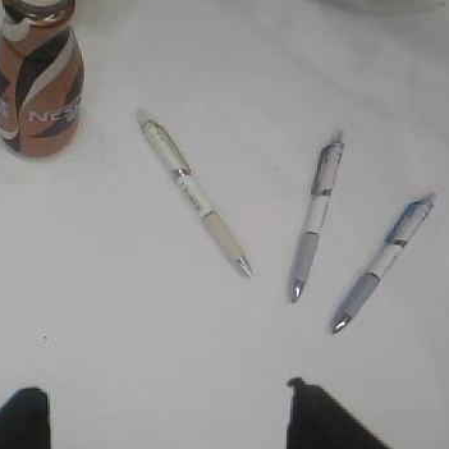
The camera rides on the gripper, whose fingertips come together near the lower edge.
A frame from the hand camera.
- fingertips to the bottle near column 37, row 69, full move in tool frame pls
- Left 0.073 metres, up 0.048 metres and forward 0.272 metres.
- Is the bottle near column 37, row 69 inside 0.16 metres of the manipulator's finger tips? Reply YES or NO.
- NO.
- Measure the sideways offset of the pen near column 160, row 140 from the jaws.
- Left 0.004 metres.
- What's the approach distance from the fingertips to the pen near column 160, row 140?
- 0.369 metres.
